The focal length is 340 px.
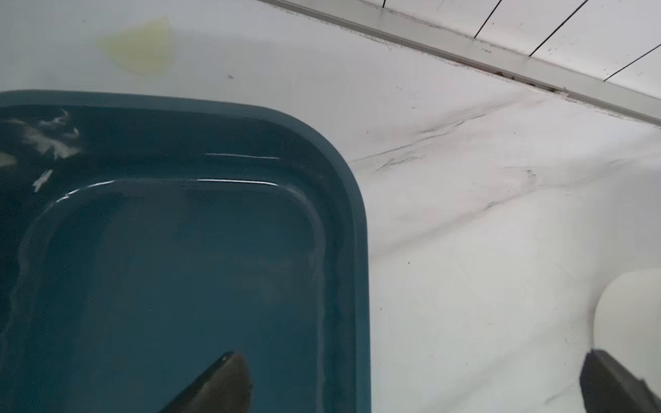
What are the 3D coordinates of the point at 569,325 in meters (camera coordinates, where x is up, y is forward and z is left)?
(-0.073, 0.202, -0.154)

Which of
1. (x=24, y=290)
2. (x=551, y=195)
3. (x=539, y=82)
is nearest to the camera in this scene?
(x=24, y=290)

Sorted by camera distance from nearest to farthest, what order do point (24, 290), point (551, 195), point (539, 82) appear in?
point (24, 290) → point (551, 195) → point (539, 82)

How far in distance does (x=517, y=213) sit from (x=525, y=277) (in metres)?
0.040

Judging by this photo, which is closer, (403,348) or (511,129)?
(403,348)

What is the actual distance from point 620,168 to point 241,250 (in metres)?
0.271

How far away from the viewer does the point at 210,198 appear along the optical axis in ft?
0.672

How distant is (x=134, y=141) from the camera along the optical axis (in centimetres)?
17.5

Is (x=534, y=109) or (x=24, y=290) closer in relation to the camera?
(x=24, y=290)

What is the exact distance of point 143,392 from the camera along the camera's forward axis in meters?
0.192

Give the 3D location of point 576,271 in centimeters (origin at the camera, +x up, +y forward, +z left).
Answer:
(-4.3, 20.8, -16.6)

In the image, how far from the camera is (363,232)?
14.3 centimetres

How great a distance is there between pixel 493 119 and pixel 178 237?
205 mm

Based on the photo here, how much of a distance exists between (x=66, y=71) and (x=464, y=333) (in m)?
0.256

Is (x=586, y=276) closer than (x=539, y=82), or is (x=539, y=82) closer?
(x=586, y=276)

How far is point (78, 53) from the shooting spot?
0.701 feet

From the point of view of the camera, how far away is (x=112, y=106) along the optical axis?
0.477 feet

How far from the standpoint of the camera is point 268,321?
0.647 ft

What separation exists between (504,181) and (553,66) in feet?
0.399

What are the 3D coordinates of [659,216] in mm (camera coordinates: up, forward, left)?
(-9, 219, -251)

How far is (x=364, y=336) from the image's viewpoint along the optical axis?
5.44 inches

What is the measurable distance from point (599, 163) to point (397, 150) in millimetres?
159

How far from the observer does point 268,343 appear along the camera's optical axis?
7.71 inches
